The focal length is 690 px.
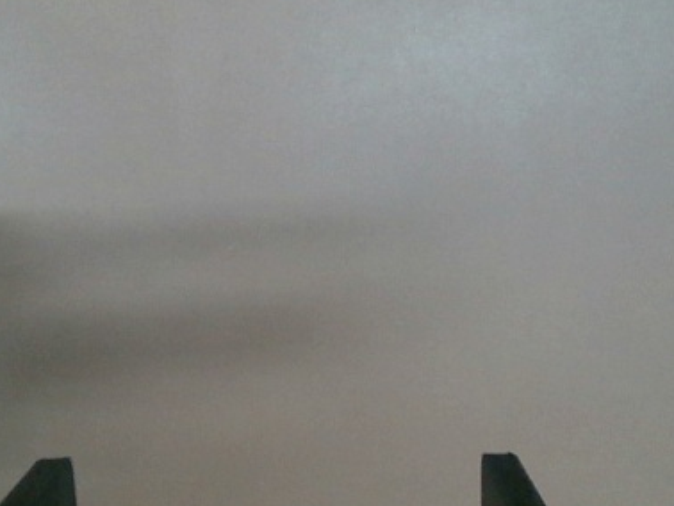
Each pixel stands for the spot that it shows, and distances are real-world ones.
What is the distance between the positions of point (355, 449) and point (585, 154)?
350 mm

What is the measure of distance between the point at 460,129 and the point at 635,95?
0.155 meters

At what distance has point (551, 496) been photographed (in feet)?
2.224

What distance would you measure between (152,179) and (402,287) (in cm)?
25.2

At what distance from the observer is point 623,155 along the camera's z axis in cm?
61.2

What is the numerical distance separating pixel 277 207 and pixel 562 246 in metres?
0.262

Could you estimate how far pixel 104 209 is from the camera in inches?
25.26

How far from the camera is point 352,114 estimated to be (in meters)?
0.615

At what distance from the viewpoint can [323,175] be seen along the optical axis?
627mm

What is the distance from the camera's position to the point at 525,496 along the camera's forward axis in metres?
0.129

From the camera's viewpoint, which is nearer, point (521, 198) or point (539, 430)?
point (521, 198)

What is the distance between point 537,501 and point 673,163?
1.822 ft

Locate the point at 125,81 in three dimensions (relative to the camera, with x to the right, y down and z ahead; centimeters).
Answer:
(-19.3, -15.7, 61.7)

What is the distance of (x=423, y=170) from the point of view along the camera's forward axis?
0.622 metres

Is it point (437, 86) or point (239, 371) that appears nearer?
point (437, 86)

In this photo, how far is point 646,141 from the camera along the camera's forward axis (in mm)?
609

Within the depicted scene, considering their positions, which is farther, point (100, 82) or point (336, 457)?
point (336, 457)

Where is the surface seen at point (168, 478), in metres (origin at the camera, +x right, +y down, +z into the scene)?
(-0.167, 0.223, 0.691)

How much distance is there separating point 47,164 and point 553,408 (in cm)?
52.8

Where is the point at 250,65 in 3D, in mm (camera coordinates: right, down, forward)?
(-78, -169, 610)

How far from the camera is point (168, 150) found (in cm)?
62.8
